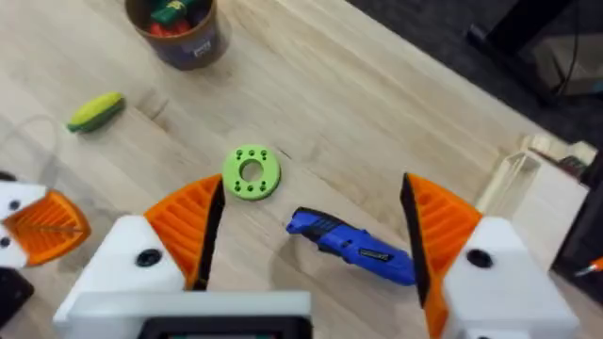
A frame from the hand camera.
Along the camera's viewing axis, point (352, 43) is 63.6 cm out.
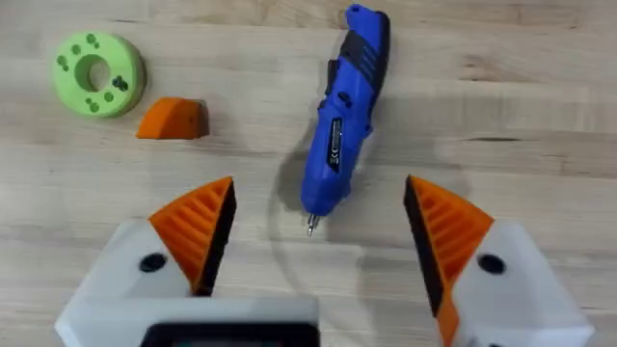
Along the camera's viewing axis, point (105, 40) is 35.4 cm out.
